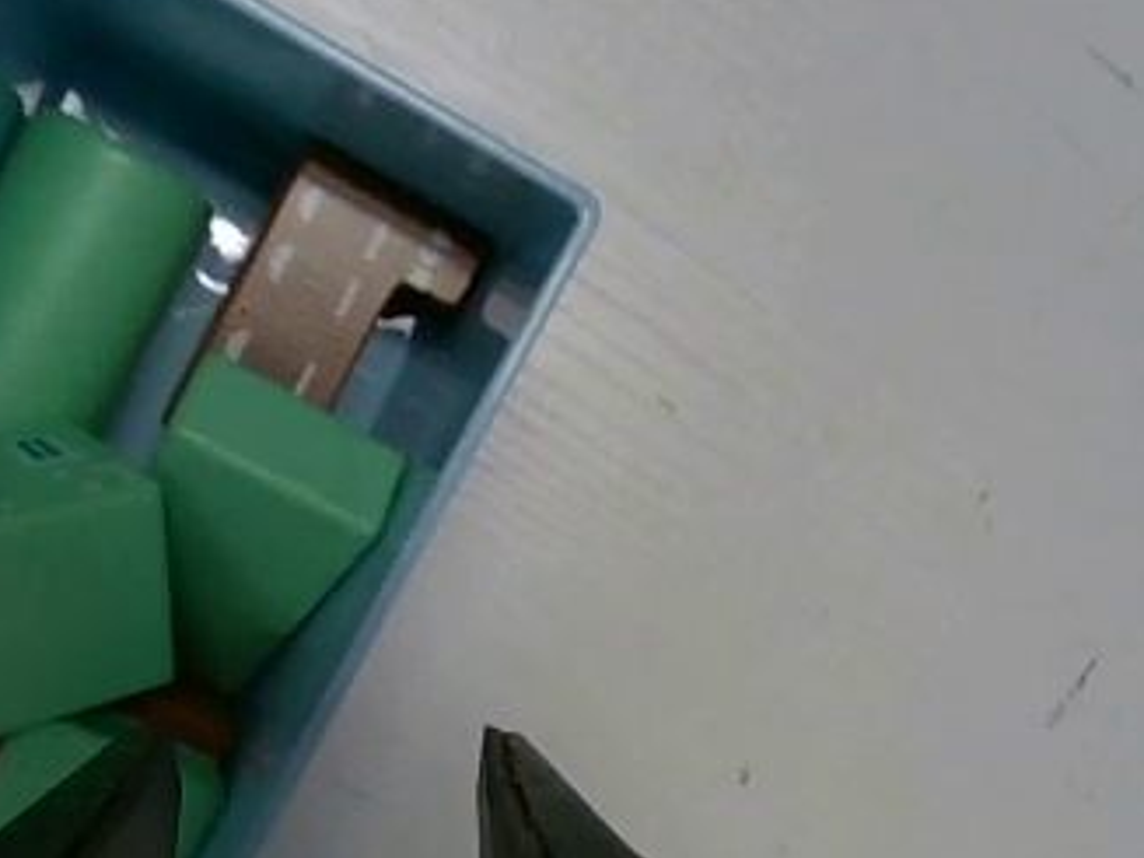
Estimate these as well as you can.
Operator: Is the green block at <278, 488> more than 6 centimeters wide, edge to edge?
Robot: nope
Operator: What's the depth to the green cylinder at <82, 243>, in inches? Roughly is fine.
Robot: approx. 7 inches
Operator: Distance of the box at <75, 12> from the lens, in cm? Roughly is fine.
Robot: approx. 18 centimeters
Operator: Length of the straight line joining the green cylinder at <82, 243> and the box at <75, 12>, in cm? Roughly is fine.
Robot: approx. 3 centimeters
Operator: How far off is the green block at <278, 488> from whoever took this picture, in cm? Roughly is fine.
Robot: approx. 17 centimeters
